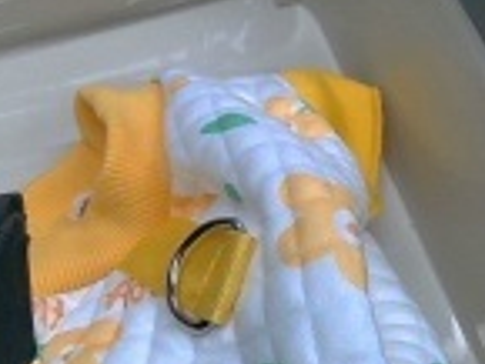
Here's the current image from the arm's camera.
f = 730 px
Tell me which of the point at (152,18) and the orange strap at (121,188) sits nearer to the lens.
orange strap at (121,188)
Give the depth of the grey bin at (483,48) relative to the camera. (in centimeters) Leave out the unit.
18.6
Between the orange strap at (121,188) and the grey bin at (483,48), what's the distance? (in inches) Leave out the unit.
3.9
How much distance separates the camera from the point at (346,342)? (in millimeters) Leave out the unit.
131
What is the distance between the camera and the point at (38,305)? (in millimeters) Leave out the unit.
183
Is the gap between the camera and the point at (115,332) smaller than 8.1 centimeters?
No.
